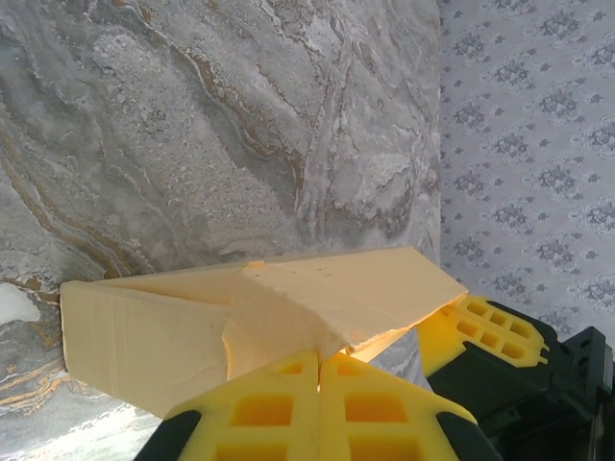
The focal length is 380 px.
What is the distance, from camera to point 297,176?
0.963 feet

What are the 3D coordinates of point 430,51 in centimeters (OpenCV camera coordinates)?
(17.8, -26.9, 56.1)

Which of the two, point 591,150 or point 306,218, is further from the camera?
point 591,150

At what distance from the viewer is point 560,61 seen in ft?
1.82

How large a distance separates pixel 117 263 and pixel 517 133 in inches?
24.21

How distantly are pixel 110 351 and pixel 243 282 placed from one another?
0.242ft

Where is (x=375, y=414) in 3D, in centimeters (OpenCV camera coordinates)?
(1.2, 3.5, 7.2)

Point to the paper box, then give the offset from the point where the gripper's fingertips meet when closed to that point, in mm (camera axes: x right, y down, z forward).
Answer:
[163, 336], offset (-52, 1, 36)

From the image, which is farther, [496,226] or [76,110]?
[496,226]

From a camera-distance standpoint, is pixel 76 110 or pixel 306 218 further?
pixel 306 218

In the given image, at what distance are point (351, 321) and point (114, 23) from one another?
175 mm

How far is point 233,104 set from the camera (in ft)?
0.78

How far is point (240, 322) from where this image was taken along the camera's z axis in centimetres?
11.1

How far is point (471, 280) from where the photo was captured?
0.66 m

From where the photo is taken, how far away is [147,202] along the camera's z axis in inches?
7.49

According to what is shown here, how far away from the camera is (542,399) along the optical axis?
0.566ft

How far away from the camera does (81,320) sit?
0.491 ft

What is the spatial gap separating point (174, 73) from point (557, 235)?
1.955 ft
